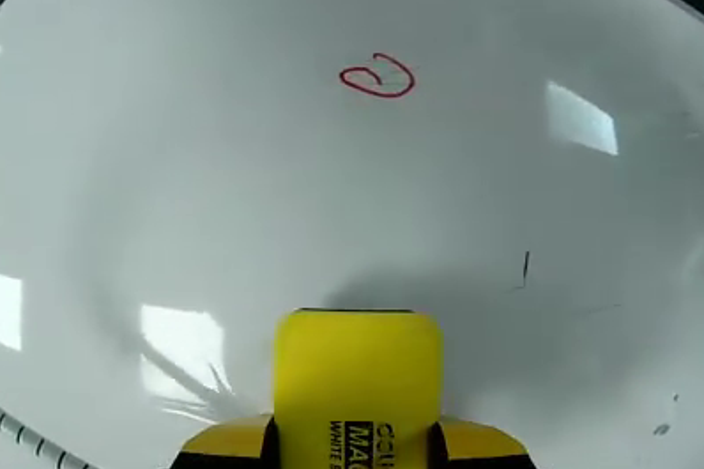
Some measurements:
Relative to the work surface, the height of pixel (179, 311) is zero centimetres.
